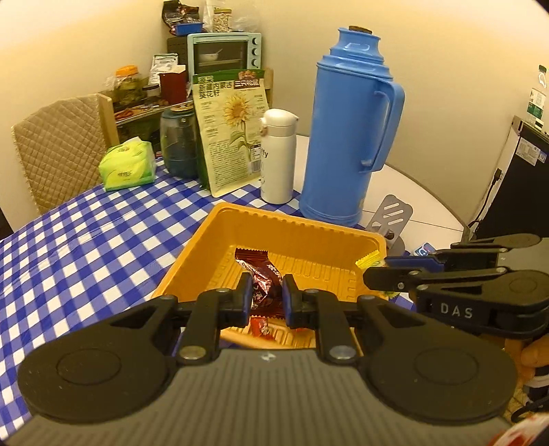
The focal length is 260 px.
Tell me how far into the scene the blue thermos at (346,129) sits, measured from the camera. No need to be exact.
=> 0.37 meters
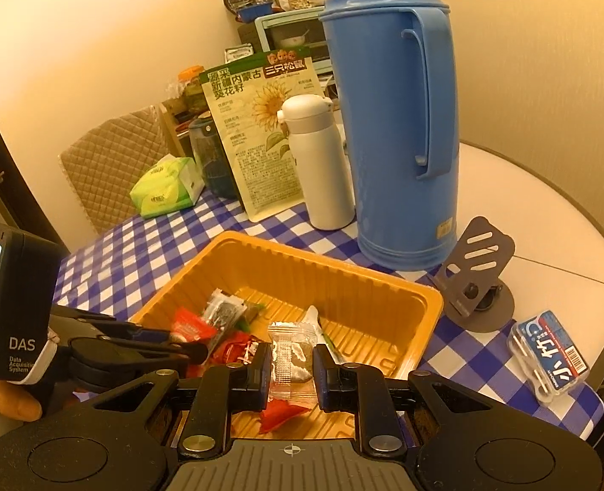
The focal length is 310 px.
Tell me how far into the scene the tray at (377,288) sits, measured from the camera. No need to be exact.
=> 0.28 meters
